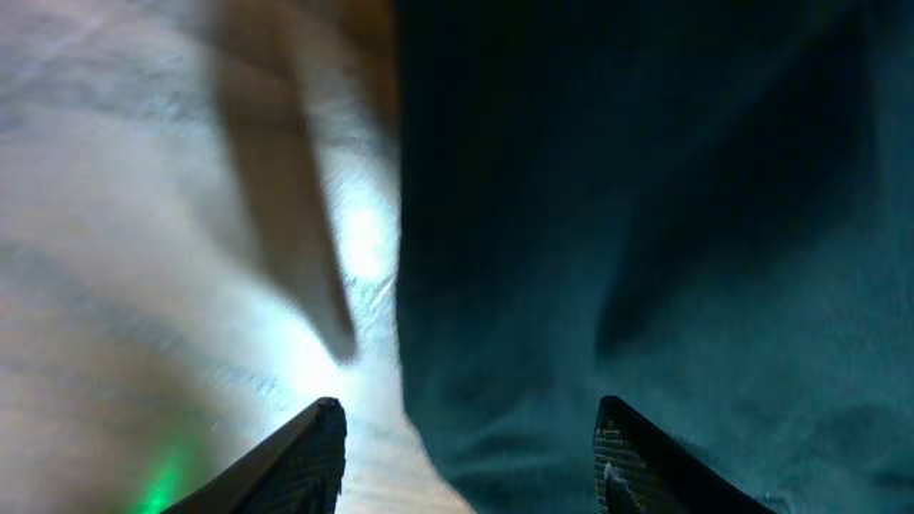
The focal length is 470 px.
Q: Before approaching the dark fabric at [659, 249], how far must I move horizontally and vertically to be lined up (cm)? Number only. Count right and down as positive.
A: 4, -3
